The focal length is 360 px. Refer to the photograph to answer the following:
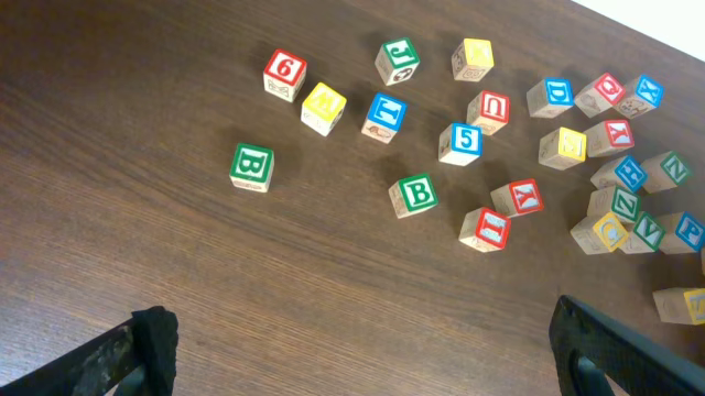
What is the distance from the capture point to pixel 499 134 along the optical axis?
1.262 ft

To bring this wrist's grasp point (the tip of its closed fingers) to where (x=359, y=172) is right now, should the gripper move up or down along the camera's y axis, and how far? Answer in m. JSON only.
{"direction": "up", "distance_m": 0.060}

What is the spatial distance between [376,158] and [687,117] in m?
0.408

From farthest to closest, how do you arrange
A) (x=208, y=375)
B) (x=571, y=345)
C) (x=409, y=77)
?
(x=409, y=77) → (x=208, y=375) → (x=571, y=345)

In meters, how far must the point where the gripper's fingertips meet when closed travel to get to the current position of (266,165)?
0.224

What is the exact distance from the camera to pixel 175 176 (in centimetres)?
31.3

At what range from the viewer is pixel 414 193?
0.317m

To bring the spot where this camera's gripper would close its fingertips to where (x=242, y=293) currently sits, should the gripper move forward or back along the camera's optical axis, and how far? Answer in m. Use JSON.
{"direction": "forward", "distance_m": 0.205}

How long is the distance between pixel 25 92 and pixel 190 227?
18.6 cm

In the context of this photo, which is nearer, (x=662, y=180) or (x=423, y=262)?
(x=423, y=262)

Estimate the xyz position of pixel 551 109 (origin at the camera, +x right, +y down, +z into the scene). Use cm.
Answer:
(21.2, -9.6, 38.0)

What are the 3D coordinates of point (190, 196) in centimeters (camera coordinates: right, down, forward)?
(-14.2, -0.2, 31.2)

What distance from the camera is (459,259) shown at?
34.2 centimetres

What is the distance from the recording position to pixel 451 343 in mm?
321

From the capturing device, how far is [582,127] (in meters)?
0.406

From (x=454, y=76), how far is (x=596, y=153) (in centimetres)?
17.6

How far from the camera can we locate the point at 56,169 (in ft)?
0.976

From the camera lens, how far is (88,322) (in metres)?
0.274

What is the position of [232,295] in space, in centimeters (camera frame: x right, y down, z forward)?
(-10.0, 8.1, 29.8)

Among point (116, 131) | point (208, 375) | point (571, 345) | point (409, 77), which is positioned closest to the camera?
point (571, 345)

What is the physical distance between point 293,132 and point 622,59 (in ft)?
1.391

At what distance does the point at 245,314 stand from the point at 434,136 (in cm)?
24.7

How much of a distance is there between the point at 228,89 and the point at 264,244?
0.154 metres

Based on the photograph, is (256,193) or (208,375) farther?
(256,193)

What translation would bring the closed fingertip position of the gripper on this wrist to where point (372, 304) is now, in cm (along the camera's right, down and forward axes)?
(1.9, 6.0, 22.2)

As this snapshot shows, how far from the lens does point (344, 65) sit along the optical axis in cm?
37.2
